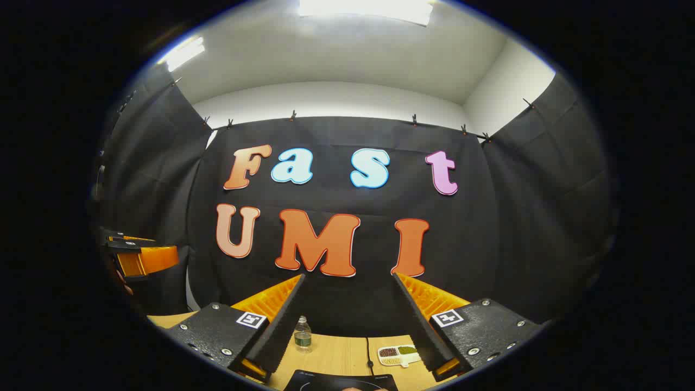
Q1. Give the 3D distance separating the spot at (308, 291) and the spot at (404, 97).
A1. ~2.37 meters.

Q2. Give the 3D distance separating the spot at (267, 220) and the spot at (321, 140).
A2. ~0.55 meters.

Q3. Give the 3D distance separating the spot at (337, 265) and the spot at (448, 197).
A3. ~0.64 meters.

Q4. Is the spot at (220, 145) nearer the camera than the spot at (404, 97) is?
A4. Yes.

Q5. What's the depth of the spot at (448, 197) in this frame?
A5. ~0.76 meters.

Q6. How far into the scene is the spot at (337, 265), counting from the camera?
A6. ~0.66 meters.

Q7. How far off is the spot at (321, 140) from whoever took this picture?
A7. ~0.90 meters.

